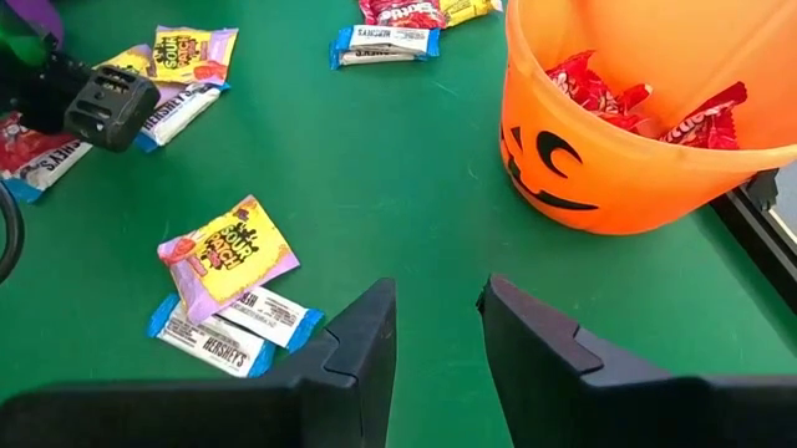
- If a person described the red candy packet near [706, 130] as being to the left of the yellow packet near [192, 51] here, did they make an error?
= yes
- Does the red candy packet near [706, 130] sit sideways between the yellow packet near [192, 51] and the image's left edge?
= no
